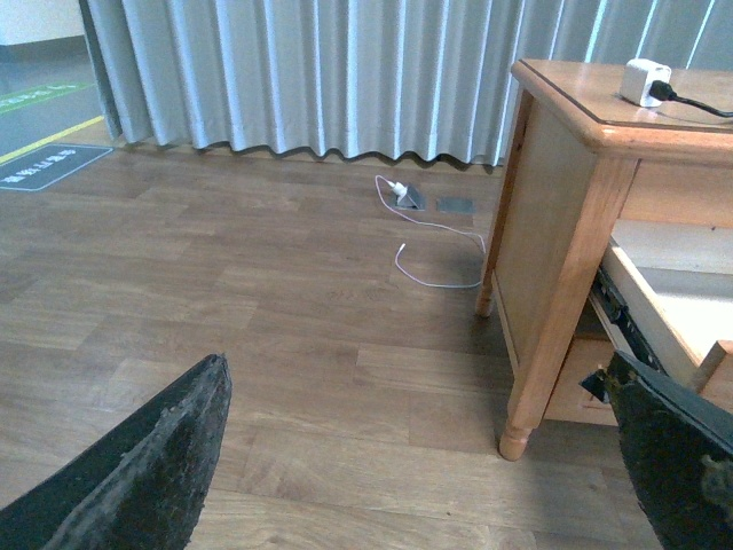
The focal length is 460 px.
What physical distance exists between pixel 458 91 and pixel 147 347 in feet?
4.33

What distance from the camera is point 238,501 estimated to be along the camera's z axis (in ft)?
2.06

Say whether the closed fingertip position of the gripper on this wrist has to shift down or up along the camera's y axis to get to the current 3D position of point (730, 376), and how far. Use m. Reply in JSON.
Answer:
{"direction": "down", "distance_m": 0.041}

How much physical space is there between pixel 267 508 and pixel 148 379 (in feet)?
1.15

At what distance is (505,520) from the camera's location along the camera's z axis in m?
0.62

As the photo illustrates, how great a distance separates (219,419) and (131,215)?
141.9 cm

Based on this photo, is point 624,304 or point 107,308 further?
point 107,308

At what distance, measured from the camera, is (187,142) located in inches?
71.59

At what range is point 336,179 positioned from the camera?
163.2cm

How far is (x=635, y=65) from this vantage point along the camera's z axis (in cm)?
46.0

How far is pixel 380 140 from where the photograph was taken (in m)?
1.74

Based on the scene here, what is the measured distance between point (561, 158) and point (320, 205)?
100.6 cm

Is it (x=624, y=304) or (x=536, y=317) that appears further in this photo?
(x=536, y=317)

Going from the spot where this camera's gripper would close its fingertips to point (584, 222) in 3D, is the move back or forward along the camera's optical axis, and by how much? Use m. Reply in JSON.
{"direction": "forward", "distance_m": 0.350}

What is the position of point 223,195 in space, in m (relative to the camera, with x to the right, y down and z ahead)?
(-0.459, -0.280, 1.476)

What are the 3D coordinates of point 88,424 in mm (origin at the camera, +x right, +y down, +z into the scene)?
(-449, 231, 734)

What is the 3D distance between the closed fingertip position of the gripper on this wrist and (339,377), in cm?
75.8

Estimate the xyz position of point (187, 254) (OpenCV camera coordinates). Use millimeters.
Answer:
(-457, -69, 1167)

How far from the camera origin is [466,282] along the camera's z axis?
111.9cm

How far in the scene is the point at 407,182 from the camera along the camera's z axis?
5.354 ft

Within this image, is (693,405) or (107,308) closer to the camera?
(693,405)

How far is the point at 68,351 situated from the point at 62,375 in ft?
0.22

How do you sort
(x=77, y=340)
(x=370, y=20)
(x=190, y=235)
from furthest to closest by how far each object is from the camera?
1. (x=370, y=20)
2. (x=190, y=235)
3. (x=77, y=340)

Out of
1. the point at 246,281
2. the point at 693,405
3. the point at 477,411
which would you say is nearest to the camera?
the point at 693,405

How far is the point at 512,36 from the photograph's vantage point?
1.45 m

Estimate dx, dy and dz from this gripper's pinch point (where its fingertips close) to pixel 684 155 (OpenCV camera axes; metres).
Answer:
(0.271, -0.132, 0.296)

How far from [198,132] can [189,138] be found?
8.3 cm
